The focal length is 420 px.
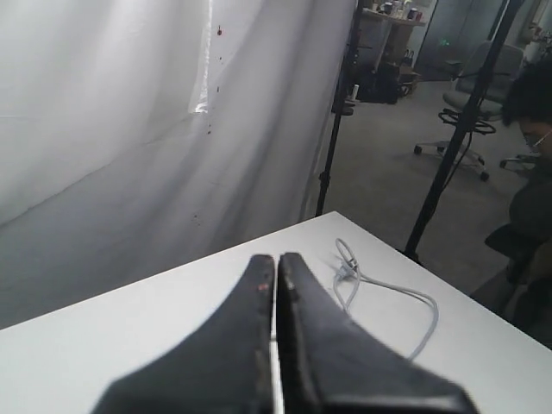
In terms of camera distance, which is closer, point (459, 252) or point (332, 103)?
point (332, 103)

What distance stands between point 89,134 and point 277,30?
36.8cm

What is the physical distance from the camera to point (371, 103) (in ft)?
12.440

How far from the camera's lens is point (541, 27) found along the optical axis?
2717 millimetres

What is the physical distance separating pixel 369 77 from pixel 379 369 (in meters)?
3.801

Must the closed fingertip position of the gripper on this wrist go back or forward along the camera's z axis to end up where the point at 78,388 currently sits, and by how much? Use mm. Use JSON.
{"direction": "forward", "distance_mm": 351}

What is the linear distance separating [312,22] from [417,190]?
6.843 ft

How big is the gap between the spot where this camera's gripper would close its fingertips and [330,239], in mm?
702

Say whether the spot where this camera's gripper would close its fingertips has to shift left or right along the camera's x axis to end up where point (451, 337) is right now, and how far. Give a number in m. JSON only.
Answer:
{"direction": "right", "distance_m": 0.258}

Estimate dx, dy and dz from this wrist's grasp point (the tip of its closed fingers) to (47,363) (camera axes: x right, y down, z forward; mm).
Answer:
(-262, 169, 372)

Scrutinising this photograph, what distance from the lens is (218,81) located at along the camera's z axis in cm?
70.8

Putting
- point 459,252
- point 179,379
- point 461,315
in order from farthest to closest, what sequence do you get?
1. point 459,252
2. point 461,315
3. point 179,379

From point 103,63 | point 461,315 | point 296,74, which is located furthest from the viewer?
point 296,74

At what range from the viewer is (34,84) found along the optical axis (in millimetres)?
507

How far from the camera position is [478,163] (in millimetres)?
3267

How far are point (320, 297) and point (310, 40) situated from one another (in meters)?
0.803

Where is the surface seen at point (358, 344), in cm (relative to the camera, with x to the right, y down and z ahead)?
(1.4, 2.6, 7.2)

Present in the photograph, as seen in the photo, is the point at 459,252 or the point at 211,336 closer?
the point at 211,336

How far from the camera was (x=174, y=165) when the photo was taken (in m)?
0.719

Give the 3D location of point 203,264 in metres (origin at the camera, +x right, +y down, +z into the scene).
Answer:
(-0.116, 0.126, 0.698)

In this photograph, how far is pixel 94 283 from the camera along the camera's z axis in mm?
711

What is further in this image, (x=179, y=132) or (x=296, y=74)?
(x=296, y=74)

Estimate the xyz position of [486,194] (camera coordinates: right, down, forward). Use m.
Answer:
(1.428, 0.044, 2.890)

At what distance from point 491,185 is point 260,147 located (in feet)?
8.810

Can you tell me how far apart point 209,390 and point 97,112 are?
1.914ft

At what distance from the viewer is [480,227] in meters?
2.433

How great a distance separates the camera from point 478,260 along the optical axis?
2.107 metres
